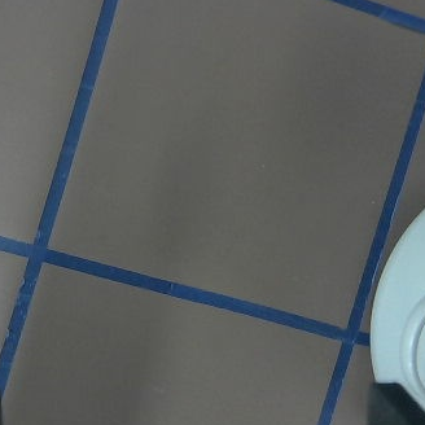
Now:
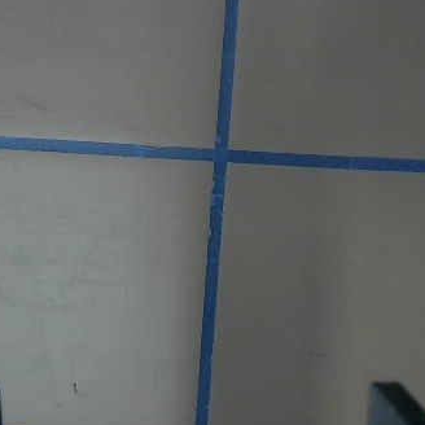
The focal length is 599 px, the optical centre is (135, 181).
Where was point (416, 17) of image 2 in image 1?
[262, 157]
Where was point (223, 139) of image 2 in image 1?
[44, 236]
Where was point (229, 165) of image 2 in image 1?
[45, 265]
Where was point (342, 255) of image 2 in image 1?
[142, 384]
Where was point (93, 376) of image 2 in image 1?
out of view
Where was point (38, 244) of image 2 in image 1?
out of view
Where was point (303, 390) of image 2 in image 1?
out of view
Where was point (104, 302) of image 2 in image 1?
out of view
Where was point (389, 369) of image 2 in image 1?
out of view
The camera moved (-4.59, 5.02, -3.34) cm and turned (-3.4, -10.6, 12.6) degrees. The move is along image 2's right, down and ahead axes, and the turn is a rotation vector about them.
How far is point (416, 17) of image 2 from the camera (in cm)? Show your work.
In image 1: (262, 157)
Lens distortion: small
Corrected for the turn = (262, 157) rotated by (3.4, 10.6, -12.6) degrees = (371, 77)
Shift in y = 77 - 17 = 60 px
Pixels from centre = 77 - 181 = -104 px
Depth = (focal length * move down - pixels from centre * move ahead) / shift = (599 * 5.02 - (-104) * (-3.34)) / 60 = (3006.98 - 347.36) / 60 = 2659.62 / 60 = 44.3 cm
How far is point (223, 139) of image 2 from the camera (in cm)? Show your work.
In image 1: (44, 236)
Lens distortion: small
Corrected for the turn = (44, 236) rotated by (3.4, 10.6, -12.6) degrees = (165, 206)
Shift in y = 206 - 139 = 67 px
Pixels from centre = 206 - 181 = 25 px
Depth = (focal length * move down - pixels from centre * move ahead) / shift = (599 * 5.02 - 25 * (-3.34)) / 67 = (3006.98 - (-83.5)) / 67 = 3090.48 / 67 = 46.1 cm
